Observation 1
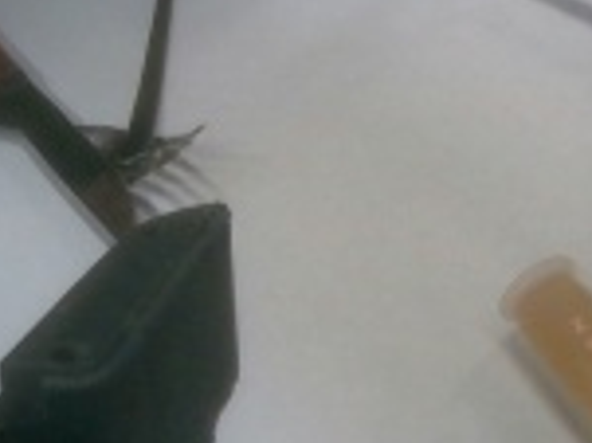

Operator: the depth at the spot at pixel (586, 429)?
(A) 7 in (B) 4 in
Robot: (A) 7 in
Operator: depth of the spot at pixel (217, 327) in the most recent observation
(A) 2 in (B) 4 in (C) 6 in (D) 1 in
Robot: (B) 4 in
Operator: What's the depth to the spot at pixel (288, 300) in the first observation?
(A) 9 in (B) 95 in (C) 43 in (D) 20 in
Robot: (A) 9 in
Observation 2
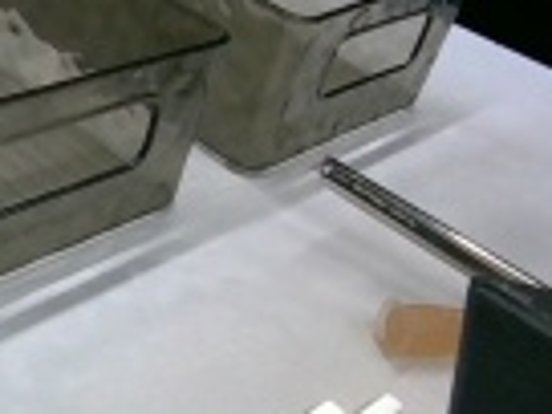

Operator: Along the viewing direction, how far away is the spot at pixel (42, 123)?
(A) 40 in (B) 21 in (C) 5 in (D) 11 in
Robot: (D) 11 in
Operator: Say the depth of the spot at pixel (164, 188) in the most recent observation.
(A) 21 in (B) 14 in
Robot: (B) 14 in
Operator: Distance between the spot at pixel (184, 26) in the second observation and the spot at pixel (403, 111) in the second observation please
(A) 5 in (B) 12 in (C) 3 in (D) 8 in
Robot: (D) 8 in
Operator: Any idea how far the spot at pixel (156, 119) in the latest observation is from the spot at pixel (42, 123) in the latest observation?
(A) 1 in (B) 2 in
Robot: (B) 2 in
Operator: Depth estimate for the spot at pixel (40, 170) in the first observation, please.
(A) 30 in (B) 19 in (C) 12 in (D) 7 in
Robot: (C) 12 in
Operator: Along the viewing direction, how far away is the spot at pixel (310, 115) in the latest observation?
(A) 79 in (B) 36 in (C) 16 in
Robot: (C) 16 in
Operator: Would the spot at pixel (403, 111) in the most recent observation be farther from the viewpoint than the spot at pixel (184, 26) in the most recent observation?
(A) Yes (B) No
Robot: (A) Yes
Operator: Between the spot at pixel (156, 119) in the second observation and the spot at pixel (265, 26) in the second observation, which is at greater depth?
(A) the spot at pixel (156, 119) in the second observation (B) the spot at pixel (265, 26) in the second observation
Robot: (B) the spot at pixel (265, 26) in the second observation
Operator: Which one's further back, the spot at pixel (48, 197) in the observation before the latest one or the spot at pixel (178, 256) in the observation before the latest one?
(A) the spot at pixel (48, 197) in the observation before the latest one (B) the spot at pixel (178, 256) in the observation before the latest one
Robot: (A) the spot at pixel (48, 197) in the observation before the latest one
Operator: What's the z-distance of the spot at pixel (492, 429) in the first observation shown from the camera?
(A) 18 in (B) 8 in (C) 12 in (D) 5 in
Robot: (B) 8 in
